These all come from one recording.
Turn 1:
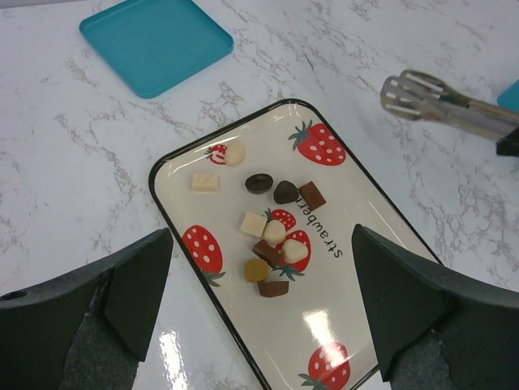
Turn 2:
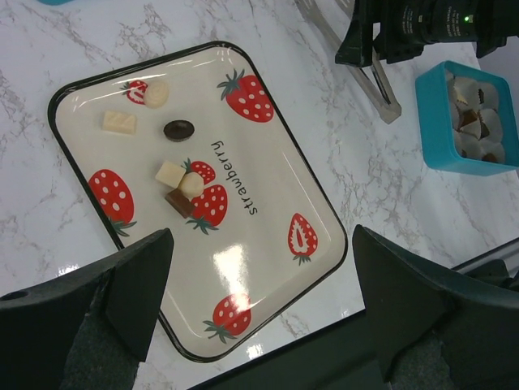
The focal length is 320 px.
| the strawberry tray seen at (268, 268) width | 26.7 centimeters |
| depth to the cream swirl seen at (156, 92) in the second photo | 38.8 centimeters |
